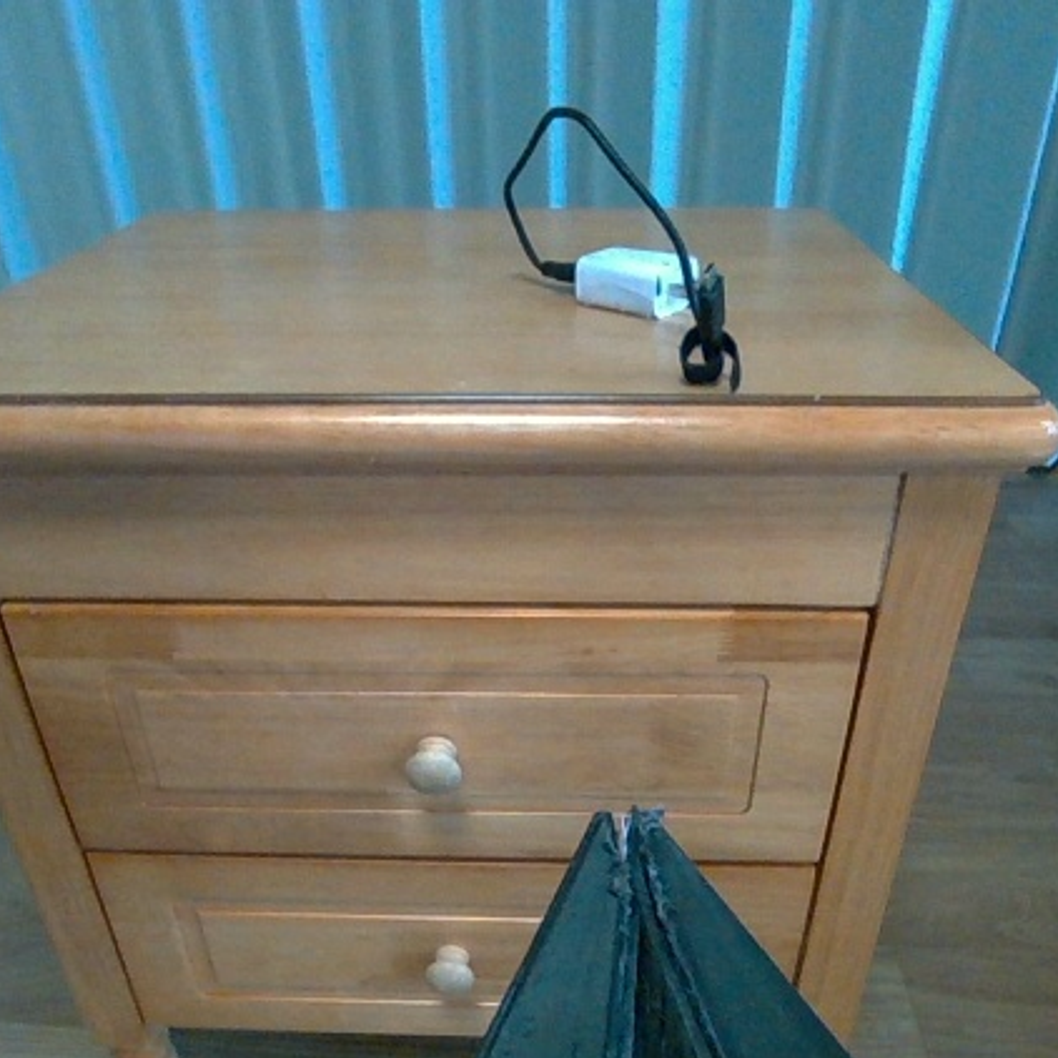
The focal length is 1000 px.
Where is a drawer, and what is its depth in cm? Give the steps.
Location: (206, 728)
Edge pixels: (42, 728), (844, 737)
Span in pixels = √((844 - 42)² + (737 - 728)²) = 802 px
Real span ≈ 36.7 cm
Depth = focal length · real span / span in pixels = 1000 · 36.7 / 802 = 45.8 cm
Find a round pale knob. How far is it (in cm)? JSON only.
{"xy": [434, 763], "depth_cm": 43.9}
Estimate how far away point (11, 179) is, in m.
1.347
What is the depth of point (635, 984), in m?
0.082
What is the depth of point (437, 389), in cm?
37.3
